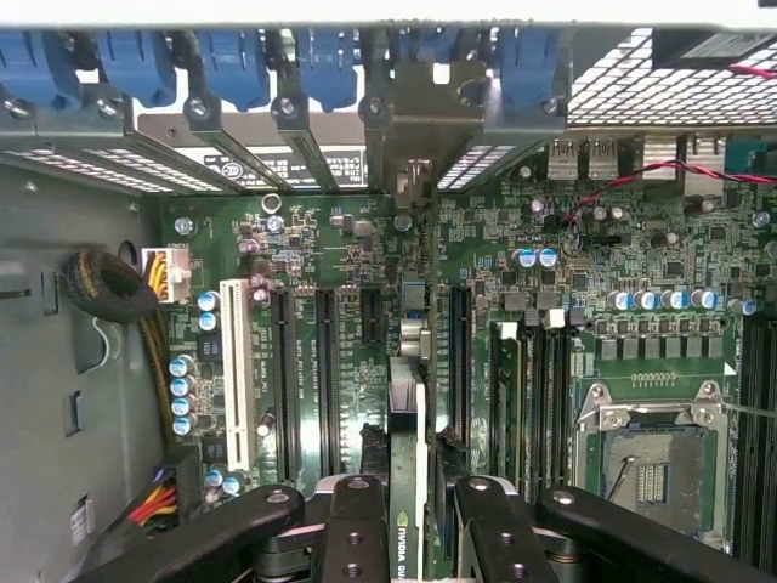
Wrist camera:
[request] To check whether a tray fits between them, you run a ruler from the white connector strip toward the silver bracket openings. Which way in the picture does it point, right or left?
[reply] right
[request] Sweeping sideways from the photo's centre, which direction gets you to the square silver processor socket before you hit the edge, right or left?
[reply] right
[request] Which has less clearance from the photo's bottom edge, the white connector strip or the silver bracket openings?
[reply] the white connector strip
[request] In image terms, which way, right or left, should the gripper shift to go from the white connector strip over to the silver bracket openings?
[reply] right
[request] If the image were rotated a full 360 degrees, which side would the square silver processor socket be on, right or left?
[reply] right
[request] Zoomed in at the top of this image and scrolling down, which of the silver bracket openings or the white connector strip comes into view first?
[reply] the silver bracket openings
